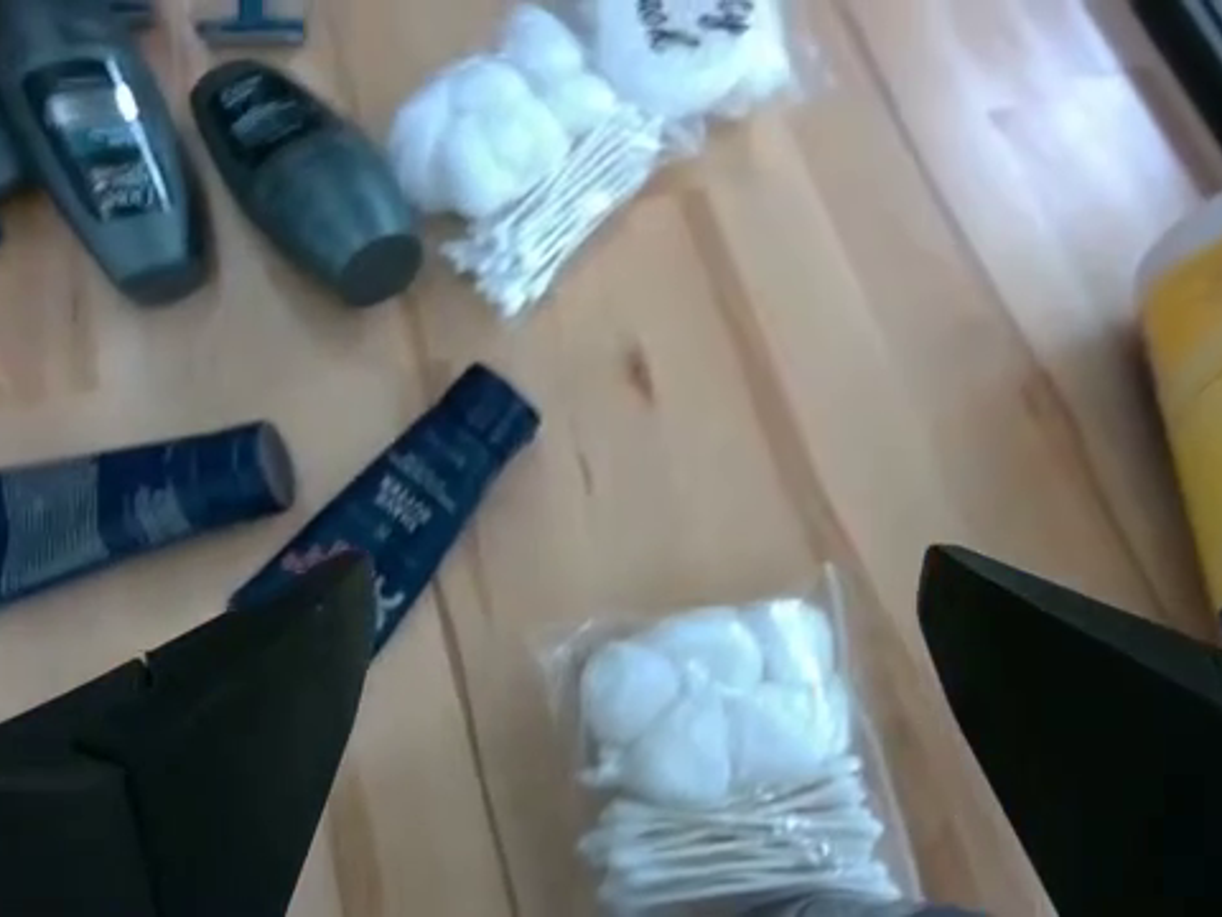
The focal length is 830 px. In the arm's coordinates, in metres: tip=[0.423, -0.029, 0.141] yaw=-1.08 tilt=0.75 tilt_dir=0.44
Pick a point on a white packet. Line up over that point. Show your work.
White packet: pixel (709, 704)
Spot straight below the gripper: (605, 697)
Error right in the image ≈ 0.028 m
Error up in the image ≈ -0.003 m
Image right, in the arm's axes = (cos(yaw), sin(yaw)) = (cos(-1.08), sin(-1.08)) = (0.471, -0.882)
Image up, in the arm's axes = (-sin(yaw), cos(yaw)) = (0.882, 0.471)
Move = error right × image right + error up × image up = 0.028 × (0.471, -0.882) + (-0.003) × (0.882, 0.471) = (0.011, -0.026) m
Goal = tip + move = (0.423, -0.029) + (0.011, -0.026) = (0.434, -0.055) m
Distance to move = √(0.011² + (-0.026)²) = 0.028 m
Lined up to begin with (within 0.02 m)? 0.028 ≥ 0.02, so no
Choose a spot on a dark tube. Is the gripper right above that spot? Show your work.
Dark tube: pixel (47, 520)
Spot straight below the gripper: (605, 697)
Error right in the image ≈ -0.161 m
Error up in the image ≈ 0.046 m
Image right, in the arm's axes = (cos(yaw), sin(yaw)) = (cos(-1.08), sin(-1.08)) = (0.471, -0.882)
Image up, in the arm's axes = (-sin(yaw), cos(yaw)) = (0.882, 0.471)
Move = error right × image right + error up × image up = -0.161 × (0.471, -0.882) + 0.046 × (0.882, 0.471) = (-0.035, 0.164) m
Goal = tip + move = (0.423, -0.029) + (-0.035, 0.164) = (0.388, 0.135) m
Distance to move = √((-0.035)² + 0.164²) = 0.168 m
Lined up (within 0.02 m)? 0.168 ≥ 0.02, so no
